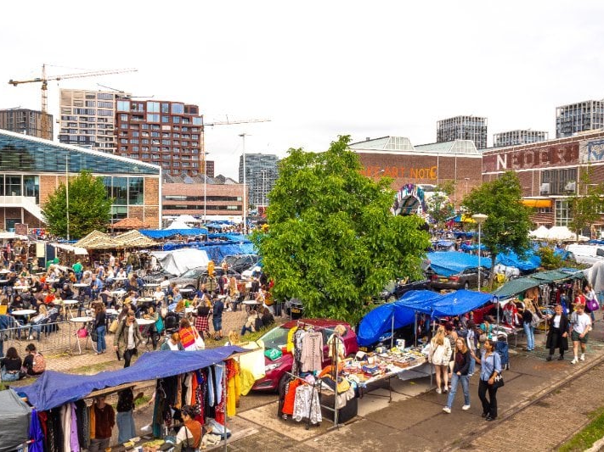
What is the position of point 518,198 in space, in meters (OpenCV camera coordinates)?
(11.56, -1.50, 29.96)

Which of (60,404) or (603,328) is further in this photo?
(603,328)

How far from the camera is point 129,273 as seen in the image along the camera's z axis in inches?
1188

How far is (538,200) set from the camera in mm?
69577

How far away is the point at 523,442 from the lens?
34.6 ft

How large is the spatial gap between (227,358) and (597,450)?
6.74 metres

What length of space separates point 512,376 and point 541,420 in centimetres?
321

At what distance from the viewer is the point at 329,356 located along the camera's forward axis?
42.3 ft

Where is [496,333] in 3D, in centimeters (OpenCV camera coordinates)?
(553, 307, 1594)

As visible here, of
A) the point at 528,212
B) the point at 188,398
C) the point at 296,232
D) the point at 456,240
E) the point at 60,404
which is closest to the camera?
the point at 60,404

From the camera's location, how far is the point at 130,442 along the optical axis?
9529 millimetres

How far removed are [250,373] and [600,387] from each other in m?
9.02

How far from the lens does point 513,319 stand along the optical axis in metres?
18.0

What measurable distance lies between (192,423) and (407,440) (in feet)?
13.6

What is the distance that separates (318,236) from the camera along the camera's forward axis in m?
16.8

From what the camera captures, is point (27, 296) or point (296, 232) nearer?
point (296, 232)

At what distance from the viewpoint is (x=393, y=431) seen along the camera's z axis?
36.0 feet

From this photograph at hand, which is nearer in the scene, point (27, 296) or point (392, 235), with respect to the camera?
point (392, 235)

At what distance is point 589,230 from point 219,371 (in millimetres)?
58726

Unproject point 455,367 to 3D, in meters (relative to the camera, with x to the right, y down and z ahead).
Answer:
(3.28, 3.03, 11.94)

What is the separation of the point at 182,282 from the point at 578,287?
695 inches

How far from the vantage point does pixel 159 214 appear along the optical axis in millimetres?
70684

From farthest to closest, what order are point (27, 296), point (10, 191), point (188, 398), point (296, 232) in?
point (10, 191) → point (27, 296) → point (296, 232) → point (188, 398)
